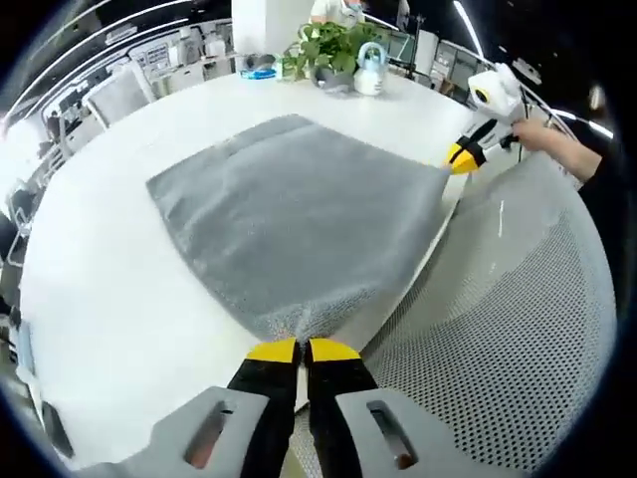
The point at column 241, row 258 closer than the point at column 359, row 164? Return JSON. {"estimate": true}
Need depth of the point at column 318, row 199 from the camera. In mm, please. Roughly is fine. Return JSON. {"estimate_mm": 259}
Could you estimate how far the point at column 189, row 333 is from the camera in mm? Roughly is fine. Return JSON. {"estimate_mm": 160}
What's the as-the-crow-flies distance from the point at column 318, row 199 to the point at column 231, row 111 in mm? Roughly is fine. Return JSON. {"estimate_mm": 402}
From the camera, how far is the point at column 231, row 111 in mm? Roughly is fine. Return JSON. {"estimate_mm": 442}
Distance of the point at column 294, row 176 from the lens in mm? Roughly is fine. Return JSON. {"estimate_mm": 281}
